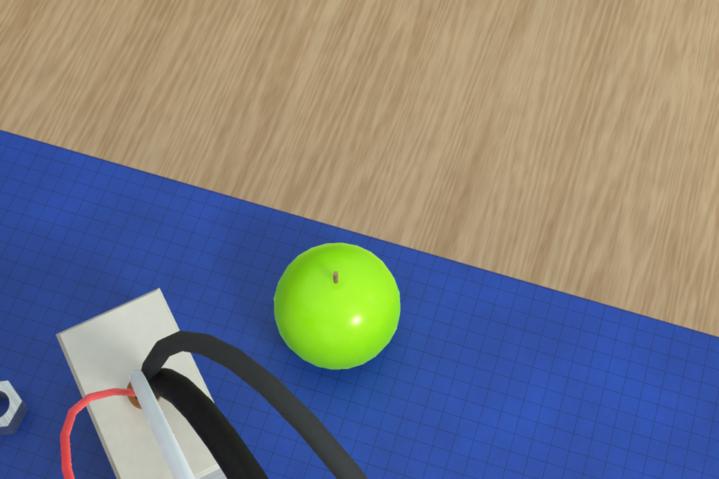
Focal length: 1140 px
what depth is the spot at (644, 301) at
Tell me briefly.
The depth is 143.7 centimetres.
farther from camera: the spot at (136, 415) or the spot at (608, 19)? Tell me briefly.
That would be the spot at (608, 19).
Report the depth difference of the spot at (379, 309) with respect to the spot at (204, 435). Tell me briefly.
Estimated 12.3 centimetres.
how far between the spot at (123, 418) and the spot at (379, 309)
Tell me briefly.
14.0 centimetres or so.
